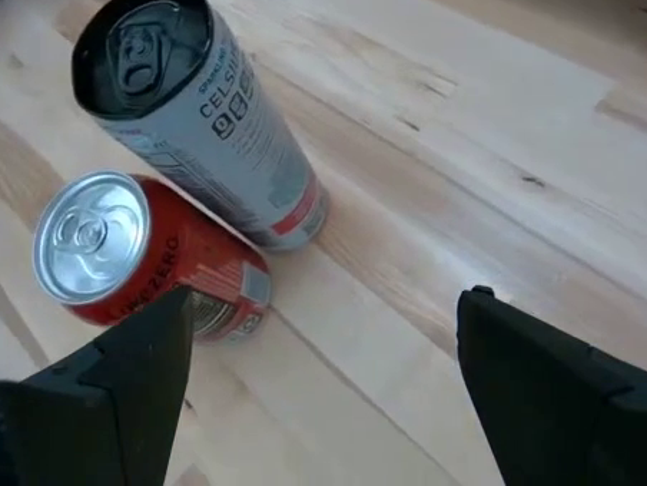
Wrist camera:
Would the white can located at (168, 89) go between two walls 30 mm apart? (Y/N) N
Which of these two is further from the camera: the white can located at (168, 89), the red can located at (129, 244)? Seen from the camera, of the white can located at (168, 89) and the red can located at (129, 244) the further one is the red can.
